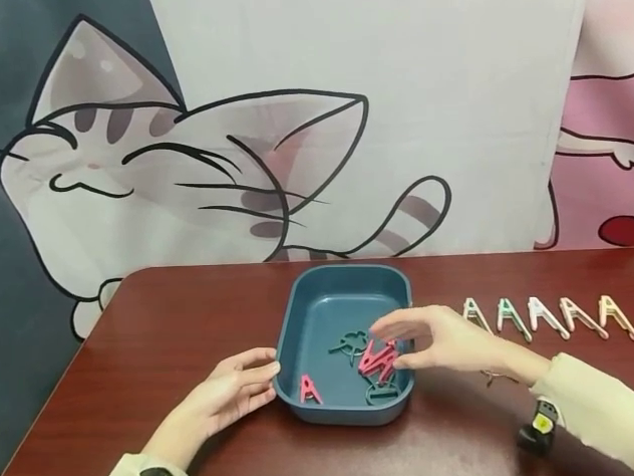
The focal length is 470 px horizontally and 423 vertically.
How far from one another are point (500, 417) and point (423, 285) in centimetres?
24.7

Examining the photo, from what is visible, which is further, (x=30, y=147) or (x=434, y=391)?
(x=30, y=147)

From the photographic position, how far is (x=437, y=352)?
0.495 meters

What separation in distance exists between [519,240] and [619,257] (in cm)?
16.1

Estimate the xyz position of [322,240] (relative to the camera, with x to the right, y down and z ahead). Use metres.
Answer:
(0.009, 0.004, 0.782)

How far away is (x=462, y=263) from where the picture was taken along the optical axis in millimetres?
773

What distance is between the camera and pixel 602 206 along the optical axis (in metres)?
0.698

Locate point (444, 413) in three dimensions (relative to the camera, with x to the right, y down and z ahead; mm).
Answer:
(149, 225, 555)

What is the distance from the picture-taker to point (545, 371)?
44.0cm

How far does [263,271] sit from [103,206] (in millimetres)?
282

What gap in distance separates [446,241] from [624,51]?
1.236 feet

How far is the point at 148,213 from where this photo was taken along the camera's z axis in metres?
0.759

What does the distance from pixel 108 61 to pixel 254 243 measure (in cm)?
36.7

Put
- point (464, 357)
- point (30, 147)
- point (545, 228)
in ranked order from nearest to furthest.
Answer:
point (464, 357) < point (30, 147) < point (545, 228)

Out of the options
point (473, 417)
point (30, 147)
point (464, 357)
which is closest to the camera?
point (464, 357)

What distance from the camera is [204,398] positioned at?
51.1 cm

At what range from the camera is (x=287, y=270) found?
0.812m

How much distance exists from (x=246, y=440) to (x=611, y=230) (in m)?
0.630

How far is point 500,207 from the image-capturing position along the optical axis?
2.318ft

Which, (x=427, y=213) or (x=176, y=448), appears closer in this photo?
(x=176, y=448)

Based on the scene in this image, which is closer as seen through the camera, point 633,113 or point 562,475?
point 562,475

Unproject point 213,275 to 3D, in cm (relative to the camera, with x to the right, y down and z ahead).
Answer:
(-18.0, 7.2, 83.1)

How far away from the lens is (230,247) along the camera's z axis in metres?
0.802
